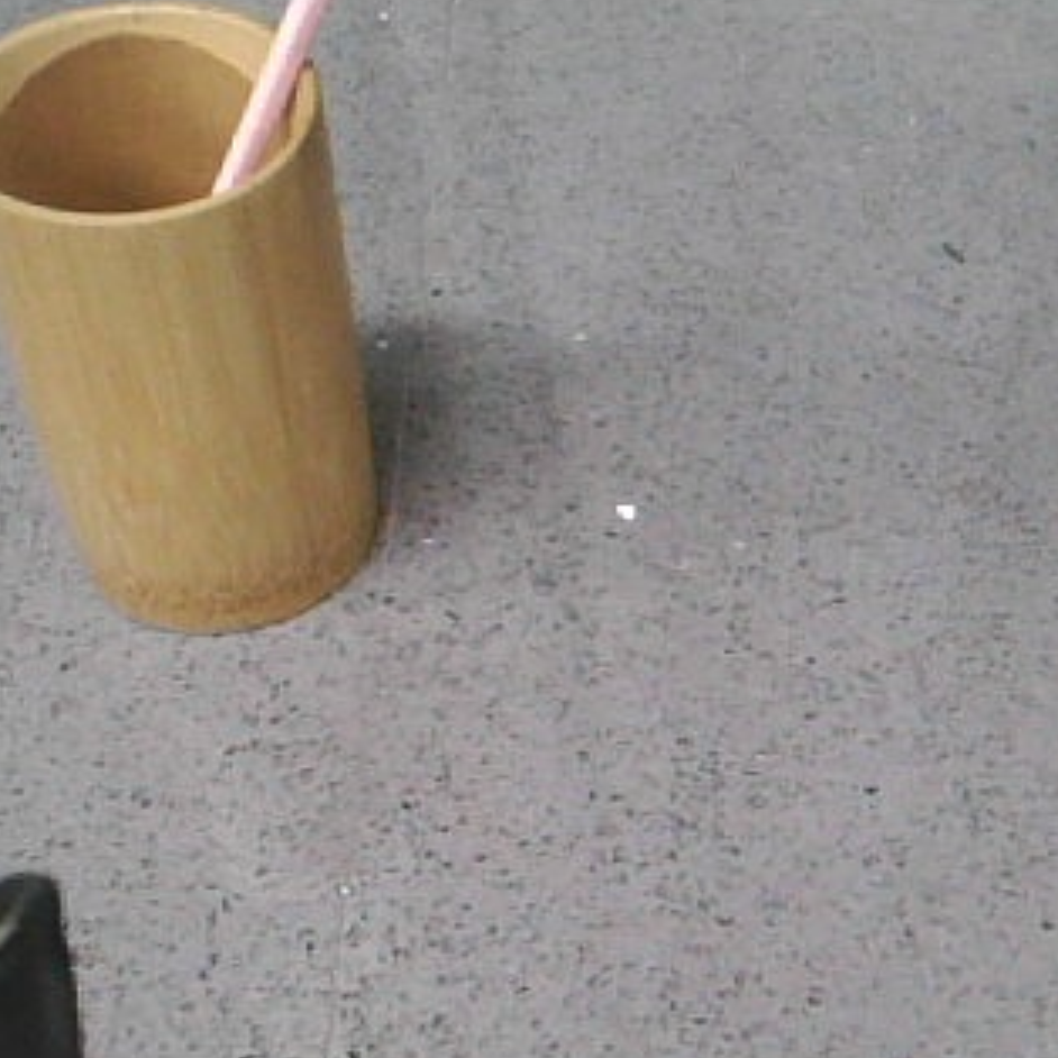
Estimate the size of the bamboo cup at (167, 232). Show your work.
Physical span ≈ 14.5 cm
Opposite edges: (90, 11), (299, 608)
Apparent span = sqrt((299 - 90)^2 + (608 - 11)^2) = 633 px
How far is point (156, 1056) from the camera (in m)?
0.337
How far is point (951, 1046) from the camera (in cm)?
34.0
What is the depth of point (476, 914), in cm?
35.9
